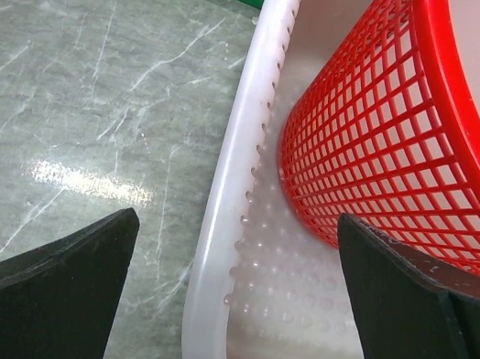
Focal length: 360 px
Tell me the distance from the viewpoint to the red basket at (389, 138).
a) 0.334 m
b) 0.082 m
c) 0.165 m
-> c
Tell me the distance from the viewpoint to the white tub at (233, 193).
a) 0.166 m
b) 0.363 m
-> a
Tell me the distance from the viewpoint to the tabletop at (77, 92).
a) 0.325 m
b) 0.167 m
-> a
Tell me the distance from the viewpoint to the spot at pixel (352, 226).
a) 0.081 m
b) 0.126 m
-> b
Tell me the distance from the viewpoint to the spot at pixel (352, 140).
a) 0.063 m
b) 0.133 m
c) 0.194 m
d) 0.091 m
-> c
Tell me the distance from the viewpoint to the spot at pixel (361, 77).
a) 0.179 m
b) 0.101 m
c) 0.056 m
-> a
